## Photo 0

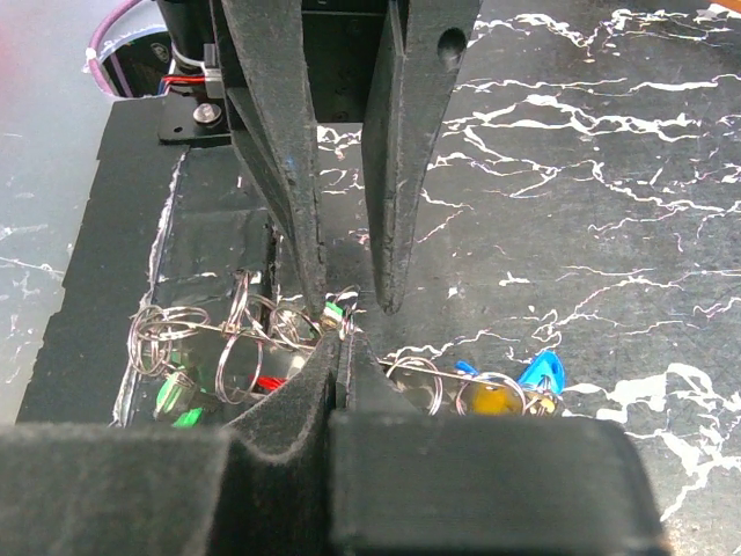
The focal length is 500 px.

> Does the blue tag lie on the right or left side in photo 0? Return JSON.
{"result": "right"}
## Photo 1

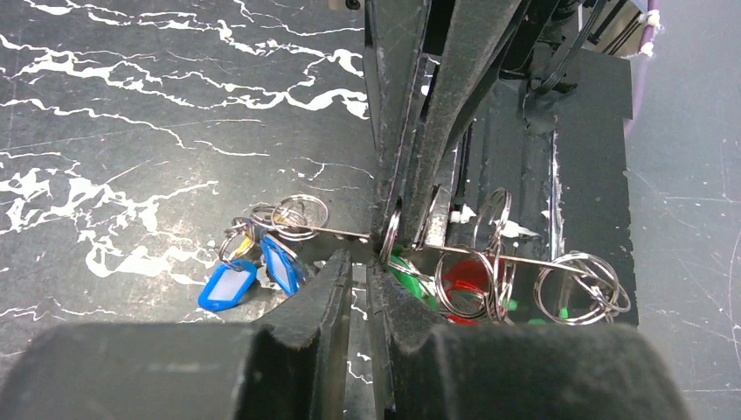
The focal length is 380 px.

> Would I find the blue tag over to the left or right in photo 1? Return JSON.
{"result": "left"}
